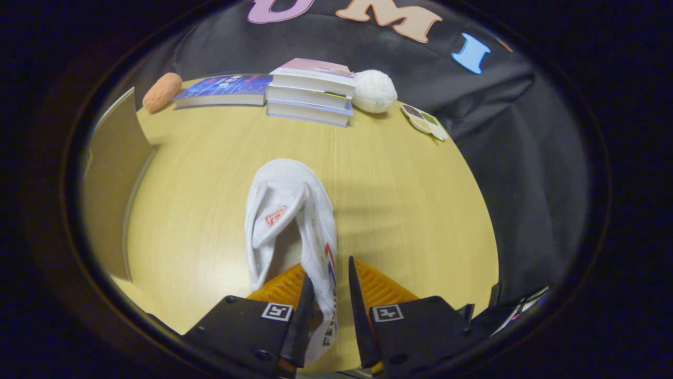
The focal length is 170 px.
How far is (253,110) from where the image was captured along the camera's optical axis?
0.28 metres

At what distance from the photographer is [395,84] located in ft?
1.72

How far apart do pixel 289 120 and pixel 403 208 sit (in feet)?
0.89

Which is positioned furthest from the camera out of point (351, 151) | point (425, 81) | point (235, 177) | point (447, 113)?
point (447, 113)

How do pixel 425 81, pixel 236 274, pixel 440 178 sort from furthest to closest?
pixel 425 81 → pixel 440 178 → pixel 236 274

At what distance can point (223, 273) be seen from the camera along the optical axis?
0.421 feet

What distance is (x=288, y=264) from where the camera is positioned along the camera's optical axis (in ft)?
0.51

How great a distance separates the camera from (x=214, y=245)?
0.14m

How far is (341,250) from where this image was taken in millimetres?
182

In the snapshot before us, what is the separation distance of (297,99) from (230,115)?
0.469ft

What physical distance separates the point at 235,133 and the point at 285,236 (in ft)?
0.73

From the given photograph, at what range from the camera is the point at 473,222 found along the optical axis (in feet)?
0.90

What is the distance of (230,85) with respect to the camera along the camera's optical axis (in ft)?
0.84

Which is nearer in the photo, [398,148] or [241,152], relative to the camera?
[241,152]

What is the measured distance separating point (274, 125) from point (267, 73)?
0.860 feet

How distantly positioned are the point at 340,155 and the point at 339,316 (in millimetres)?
258

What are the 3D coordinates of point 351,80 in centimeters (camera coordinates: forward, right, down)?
(26.9, 2.2, -26.4)

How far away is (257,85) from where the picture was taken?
0.28 m

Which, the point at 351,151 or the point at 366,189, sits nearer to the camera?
the point at 366,189

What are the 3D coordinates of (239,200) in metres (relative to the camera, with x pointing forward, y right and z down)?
(0.183, -0.121, 0.007)

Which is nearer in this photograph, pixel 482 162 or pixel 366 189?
pixel 366 189

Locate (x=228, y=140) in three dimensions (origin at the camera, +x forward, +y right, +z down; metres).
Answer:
(0.228, -0.184, -0.104)

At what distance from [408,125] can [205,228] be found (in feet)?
1.74
